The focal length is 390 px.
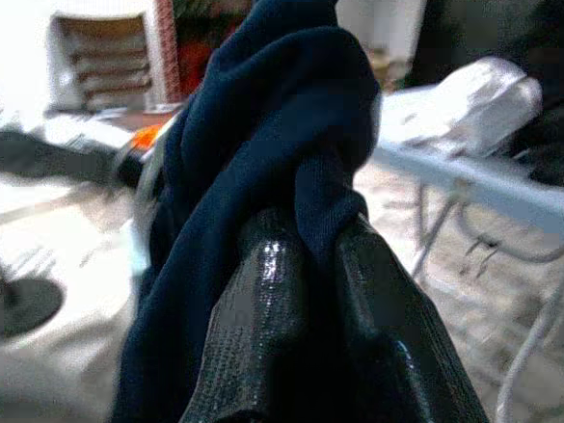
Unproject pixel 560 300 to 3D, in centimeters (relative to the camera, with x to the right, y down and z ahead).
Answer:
(64.4, 20.5, 89.7)

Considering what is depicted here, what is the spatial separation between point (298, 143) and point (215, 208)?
0.081 ft

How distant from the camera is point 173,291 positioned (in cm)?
9.7

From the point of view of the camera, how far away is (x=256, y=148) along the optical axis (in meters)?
0.092

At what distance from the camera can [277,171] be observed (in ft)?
0.285

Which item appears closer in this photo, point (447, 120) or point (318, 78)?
point (318, 78)

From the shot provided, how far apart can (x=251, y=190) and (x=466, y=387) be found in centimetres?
5.5

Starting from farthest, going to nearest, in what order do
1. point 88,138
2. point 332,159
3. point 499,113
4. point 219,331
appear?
point 499,113, point 88,138, point 332,159, point 219,331

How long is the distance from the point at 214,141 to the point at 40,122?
33.5 centimetres

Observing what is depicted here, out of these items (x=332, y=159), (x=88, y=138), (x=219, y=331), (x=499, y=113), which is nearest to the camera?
(x=219, y=331)

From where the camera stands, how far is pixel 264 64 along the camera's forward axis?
99mm

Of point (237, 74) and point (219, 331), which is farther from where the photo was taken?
point (237, 74)

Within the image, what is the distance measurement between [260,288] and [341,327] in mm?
15

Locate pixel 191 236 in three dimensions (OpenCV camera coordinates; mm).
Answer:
(-23, 6, 97)

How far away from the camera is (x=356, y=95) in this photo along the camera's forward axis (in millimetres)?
99

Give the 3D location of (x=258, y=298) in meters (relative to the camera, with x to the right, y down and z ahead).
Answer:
(-0.004, 0.014, 0.062)

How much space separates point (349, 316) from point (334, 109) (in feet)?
0.168

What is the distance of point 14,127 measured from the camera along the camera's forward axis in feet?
1.155

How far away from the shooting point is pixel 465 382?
2.40 inches

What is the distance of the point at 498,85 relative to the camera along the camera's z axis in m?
0.677

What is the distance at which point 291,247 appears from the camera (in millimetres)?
71

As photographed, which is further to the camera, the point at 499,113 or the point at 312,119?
the point at 499,113
